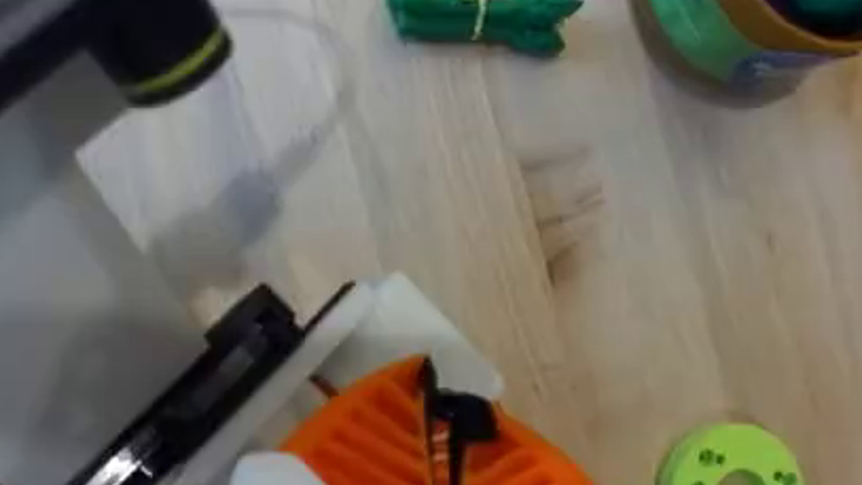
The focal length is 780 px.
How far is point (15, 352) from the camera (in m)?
0.148
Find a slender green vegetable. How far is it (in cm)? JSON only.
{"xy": [519, 32], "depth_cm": 41.6}
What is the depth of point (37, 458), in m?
0.175
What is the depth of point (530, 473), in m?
0.159
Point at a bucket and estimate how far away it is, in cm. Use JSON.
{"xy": [742, 41], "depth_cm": 38.6}
